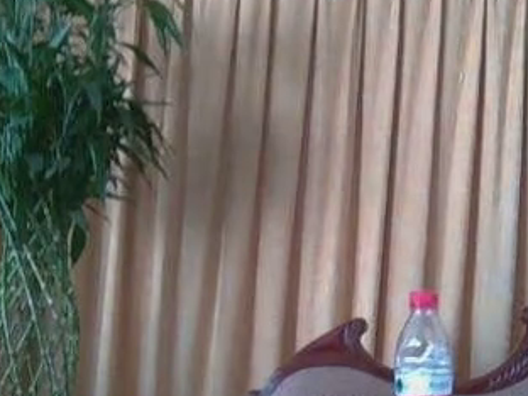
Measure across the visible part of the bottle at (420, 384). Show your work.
Real size ≈ 6.3 cm
Opposite edges: (395, 384), (452, 384)
Size in pixels = 452 - 395 = 57 px
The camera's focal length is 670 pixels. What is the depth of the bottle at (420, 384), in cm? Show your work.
Depth = focal length * real size / size in pixels = 670 * 6.3 / 57 = 74.1 cm
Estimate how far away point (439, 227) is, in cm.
270.8
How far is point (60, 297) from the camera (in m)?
2.070
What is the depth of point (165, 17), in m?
2.287
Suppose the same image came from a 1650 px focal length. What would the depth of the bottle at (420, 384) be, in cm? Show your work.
Depth = focal length * real size / size in pixels = 1650 * 6.3 / 57 = 182.4 cm
